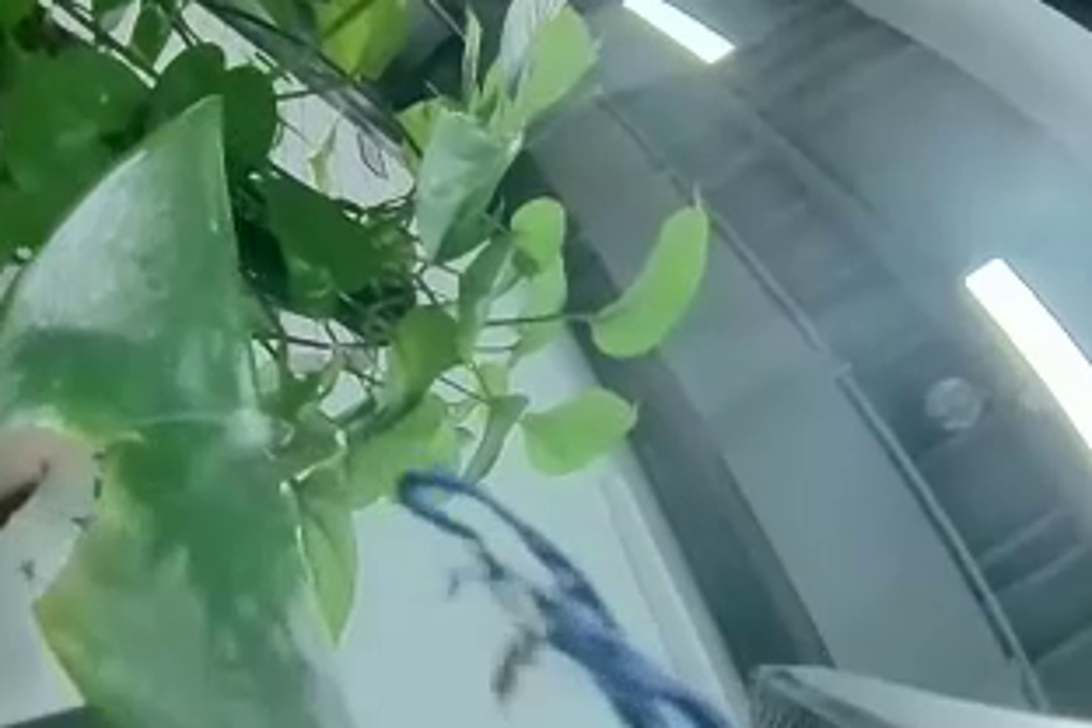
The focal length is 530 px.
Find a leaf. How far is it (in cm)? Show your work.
Position in the image: (635, 323)
Endpoints: (611, 355), (707, 222)
Apparent size = sqrt((707 - 611)^2 + (355 - 222)^2) = 164 px
True size: about 15.4 cm
Depth = focal length * true size / apparent size = 530 * 15.4 / 164 = 49.8 cm
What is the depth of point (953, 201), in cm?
220.4
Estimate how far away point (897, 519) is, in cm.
177.8
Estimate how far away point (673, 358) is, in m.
2.46
